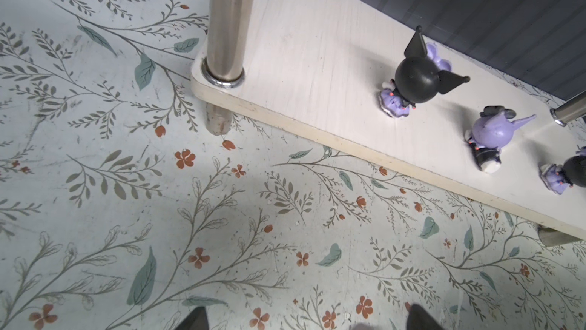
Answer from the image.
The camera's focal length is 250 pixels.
- In a horizontally flipped print of this photo, which half, right or left, should you tell a friend to check for the lavender-headed figurine @ (489, 136)? Return JSON.
- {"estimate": "left"}
- If a printed copy of the photo were rotated by 180 degrees once, where would the lavender-headed figurine @ (489, 136) be, right or left? Return JSON.
- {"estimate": "left"}
